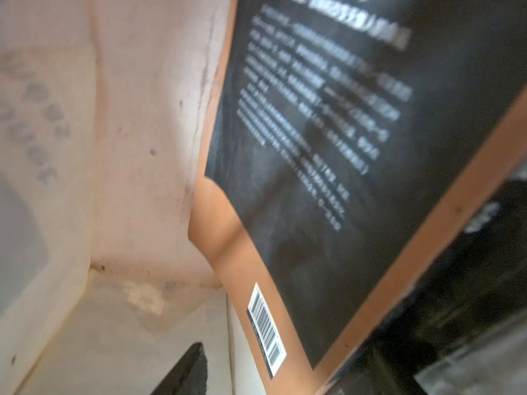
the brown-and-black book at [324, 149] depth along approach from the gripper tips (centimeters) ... 3.0
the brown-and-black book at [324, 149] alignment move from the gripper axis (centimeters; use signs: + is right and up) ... [1.3, 6.4]
